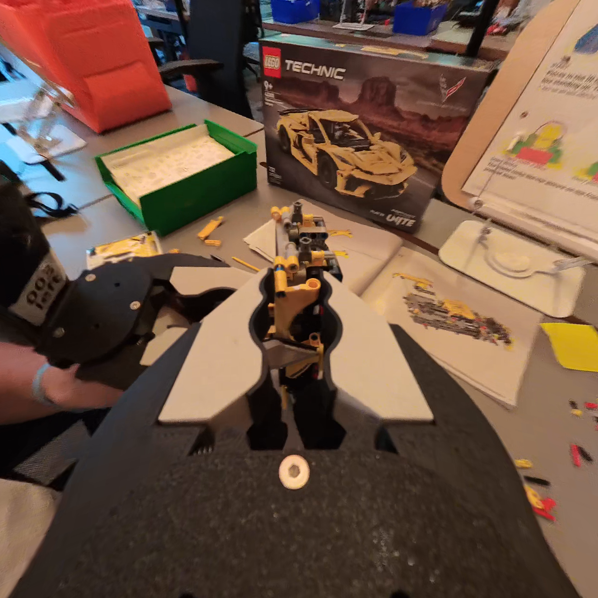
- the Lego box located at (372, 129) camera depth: 444 millimetres.
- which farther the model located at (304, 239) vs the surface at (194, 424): The model located at (304, 239).
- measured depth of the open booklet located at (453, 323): 410 millimetres.
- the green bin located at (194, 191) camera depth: 515 millimetres.
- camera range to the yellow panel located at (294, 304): 134 millimetres.
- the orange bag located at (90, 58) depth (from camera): 691 millimetres.
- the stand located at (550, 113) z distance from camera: 315 millimetres.
